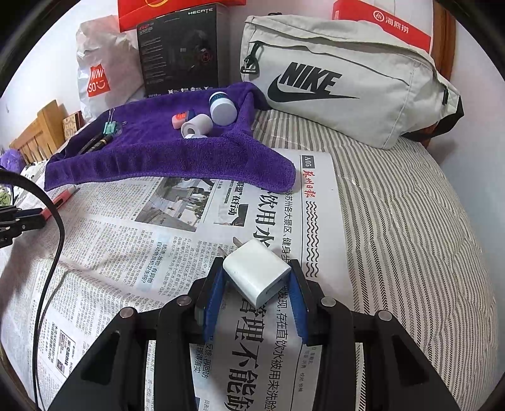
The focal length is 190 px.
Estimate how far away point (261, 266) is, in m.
0.10
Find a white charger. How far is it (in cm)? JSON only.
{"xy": [256, 271], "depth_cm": 10.0}
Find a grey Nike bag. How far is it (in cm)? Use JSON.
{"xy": [351, 77], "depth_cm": 19.4}
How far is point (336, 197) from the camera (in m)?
0.16
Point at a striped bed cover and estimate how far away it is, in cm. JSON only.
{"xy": [416, 260], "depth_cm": 12.6}
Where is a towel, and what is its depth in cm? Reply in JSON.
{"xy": [148, 147], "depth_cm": 16.1}
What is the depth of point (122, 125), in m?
0.29
